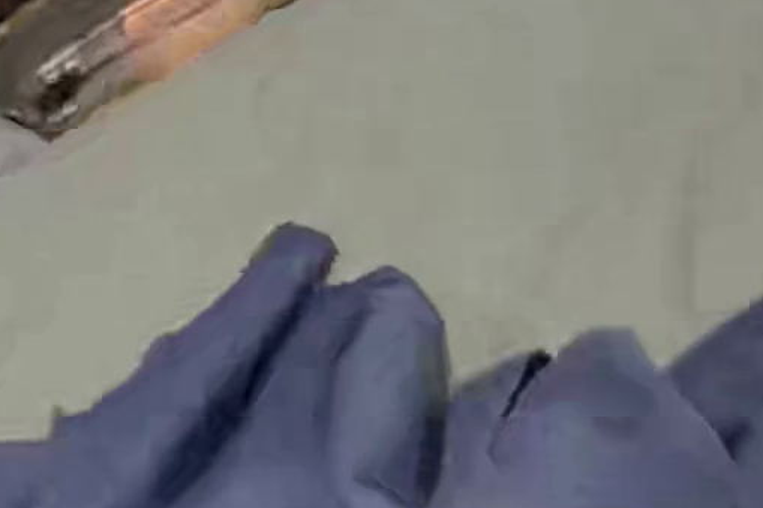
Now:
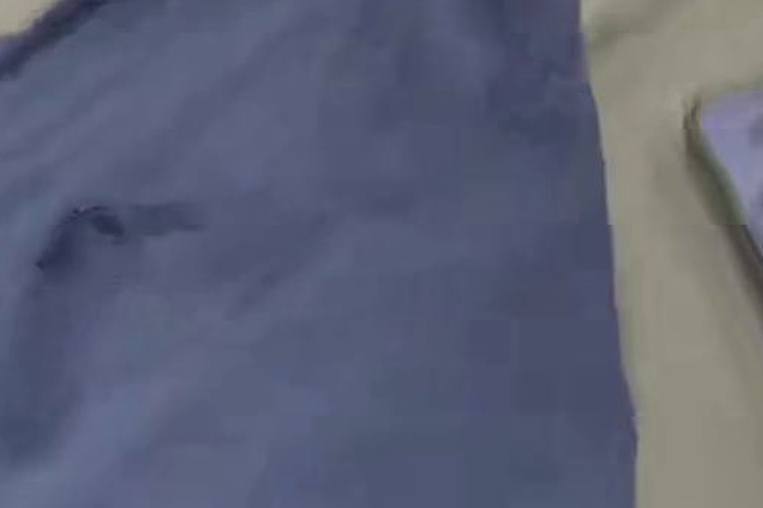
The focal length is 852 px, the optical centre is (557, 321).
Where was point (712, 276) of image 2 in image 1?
out of view
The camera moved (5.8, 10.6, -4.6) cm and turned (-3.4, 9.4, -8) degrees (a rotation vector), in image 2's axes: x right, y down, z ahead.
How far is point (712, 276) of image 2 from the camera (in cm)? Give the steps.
Match in image 1: out of view, so can't triangulate
Depth by eye ≈ 18.9 cm
